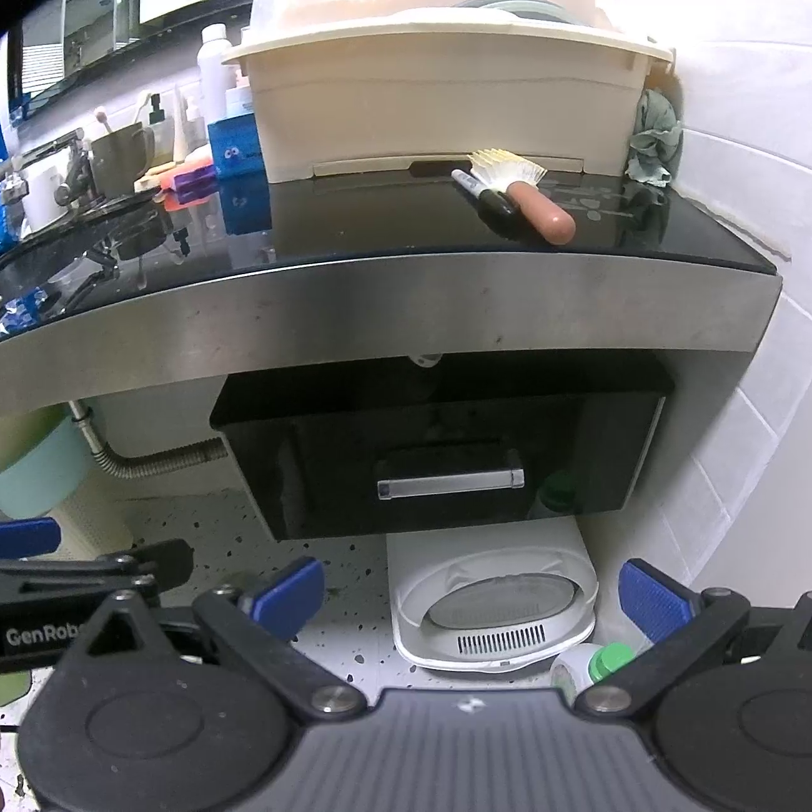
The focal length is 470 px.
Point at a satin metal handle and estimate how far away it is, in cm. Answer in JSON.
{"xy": [451, 483], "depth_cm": 45.1}
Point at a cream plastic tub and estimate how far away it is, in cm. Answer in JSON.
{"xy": [451, 106], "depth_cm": 33.9}
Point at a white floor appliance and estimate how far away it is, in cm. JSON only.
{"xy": [495, 613], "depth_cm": 68.7}
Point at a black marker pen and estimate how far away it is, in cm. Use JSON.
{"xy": [486, 193], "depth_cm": 28.7}
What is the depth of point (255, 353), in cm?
27.2
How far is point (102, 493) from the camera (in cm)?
76.9
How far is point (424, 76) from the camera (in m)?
0.311
